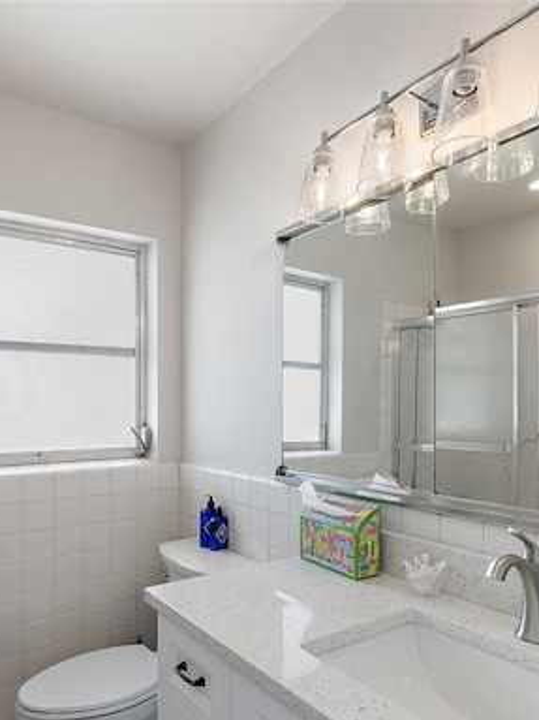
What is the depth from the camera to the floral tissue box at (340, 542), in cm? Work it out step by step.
Edge pixels: (341, 496), (341, 575)
Real size across the line of sight ≈ 20.0 cm
Size in pixels = 575 - 496 = 79 px
Focal length ≈ 550 px
Depth = focal length · real size / size in pixels = 550 · 20.0 / 79 = 139.2 cm
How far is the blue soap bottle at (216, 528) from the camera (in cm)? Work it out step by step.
Edge pixels: (214, 507), (215, 551)
Real size across the line of sight ≈ 16.2 cm
Size in pixels = √((215 - 214)² + (551 - 507)²) = 44 px
Depth = focal length · real size / size in pixels = 550 · 16.2 / 44 = 202.5 cm
